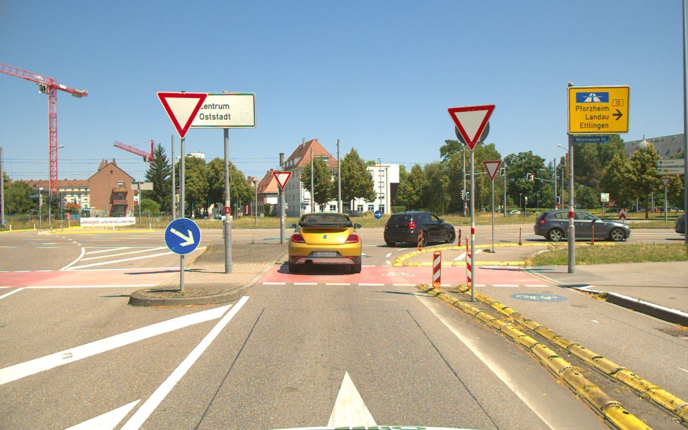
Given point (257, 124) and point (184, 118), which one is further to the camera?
point (257, 124)

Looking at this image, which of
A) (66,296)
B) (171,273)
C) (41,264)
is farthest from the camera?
(41,264)

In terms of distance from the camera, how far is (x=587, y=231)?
2626cm

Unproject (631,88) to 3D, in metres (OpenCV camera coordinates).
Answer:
(6.89, -2.86, 14.15)

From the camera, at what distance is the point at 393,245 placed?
24717 mm

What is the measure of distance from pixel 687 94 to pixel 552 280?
42.1ft

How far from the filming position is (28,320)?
8514 mm

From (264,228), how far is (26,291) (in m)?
28.5

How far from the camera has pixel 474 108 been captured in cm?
999

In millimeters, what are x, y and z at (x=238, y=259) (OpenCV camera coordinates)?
(-3312, 1373, 17217)

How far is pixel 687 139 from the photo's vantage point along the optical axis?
21388 mm

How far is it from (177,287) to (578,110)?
33.3 feet

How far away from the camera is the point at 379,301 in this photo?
9953 millimetres

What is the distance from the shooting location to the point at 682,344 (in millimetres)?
6823

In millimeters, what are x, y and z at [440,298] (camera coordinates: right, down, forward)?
(1619, 1485, 10355)

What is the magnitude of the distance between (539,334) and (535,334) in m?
0.06

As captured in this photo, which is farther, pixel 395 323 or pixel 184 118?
pixel 184 118

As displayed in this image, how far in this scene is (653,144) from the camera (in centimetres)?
7594

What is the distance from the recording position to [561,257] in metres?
17.4

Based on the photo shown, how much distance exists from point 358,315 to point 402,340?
165 cm

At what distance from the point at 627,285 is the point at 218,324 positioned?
835 centimetres

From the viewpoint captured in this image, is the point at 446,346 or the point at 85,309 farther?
the point at 85,309

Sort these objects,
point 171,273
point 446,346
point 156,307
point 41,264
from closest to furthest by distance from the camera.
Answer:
point 446,346 < point 156,307 < point 171,273 < point 41,264
